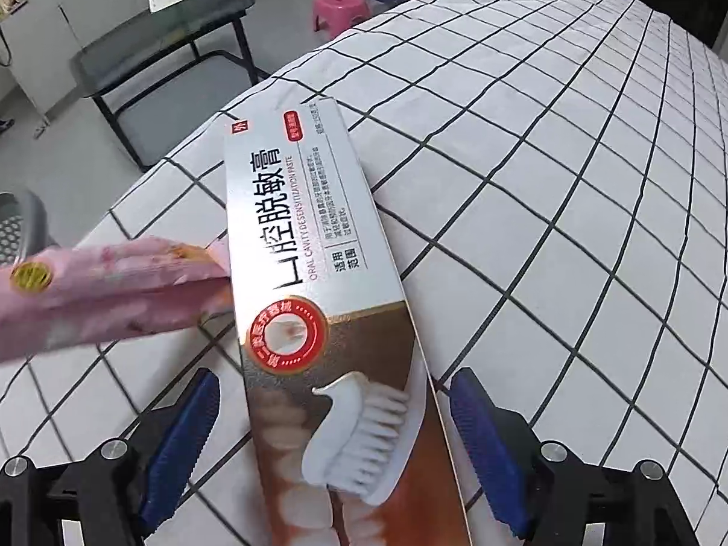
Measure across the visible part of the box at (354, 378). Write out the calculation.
Real size ≈ 5.1 cm
Opposite edges: (248, 401), (425, 363)
Size in the image = √((425 − 248)² + (401 − 363)²) = 181 px
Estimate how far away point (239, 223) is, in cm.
12.3
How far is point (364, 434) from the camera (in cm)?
9.4
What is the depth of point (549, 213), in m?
0.16
